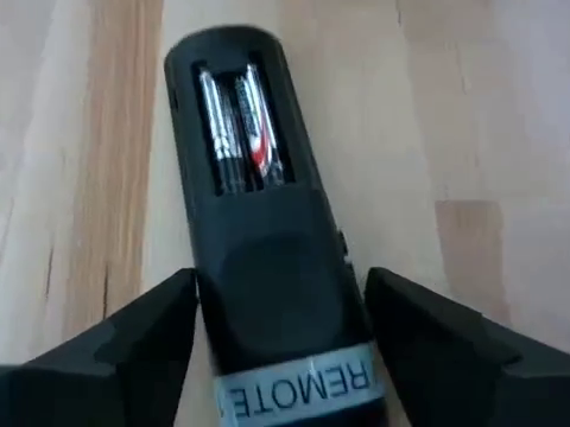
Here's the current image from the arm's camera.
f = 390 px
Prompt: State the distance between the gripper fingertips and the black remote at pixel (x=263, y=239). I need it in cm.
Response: The gap is 2.2 centimetres.

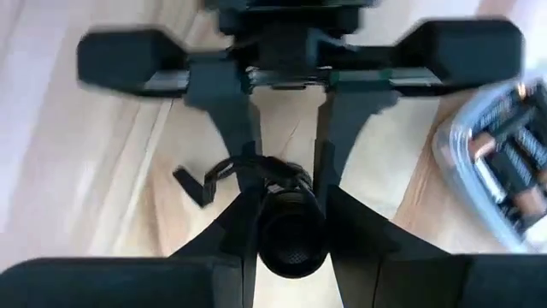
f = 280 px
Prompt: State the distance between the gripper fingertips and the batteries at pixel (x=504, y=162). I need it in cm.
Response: The gap is 15.6 centimetres.

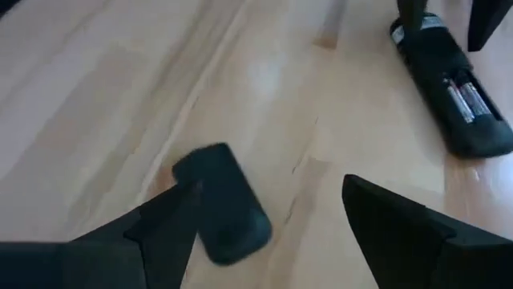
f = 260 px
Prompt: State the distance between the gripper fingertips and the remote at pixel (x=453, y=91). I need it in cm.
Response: The gap is 17.5 centimetres.

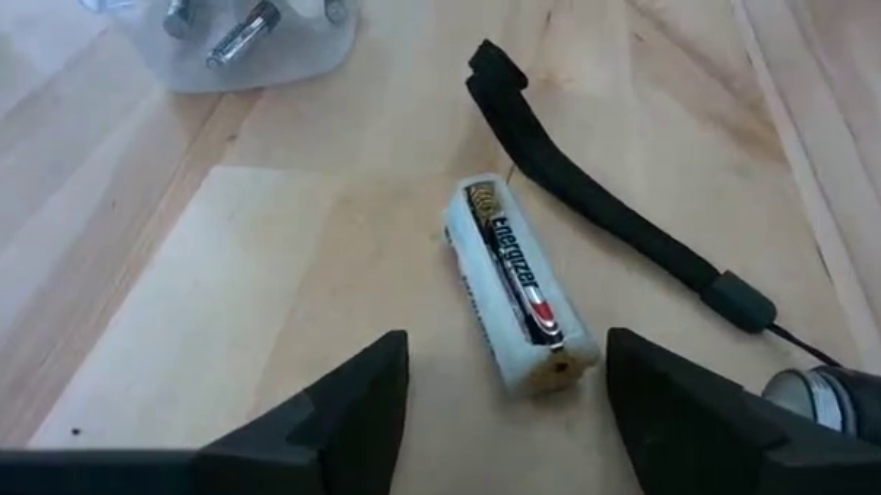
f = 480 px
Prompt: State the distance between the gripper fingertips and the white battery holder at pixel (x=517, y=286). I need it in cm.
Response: The gap is 1.5 centimetres.

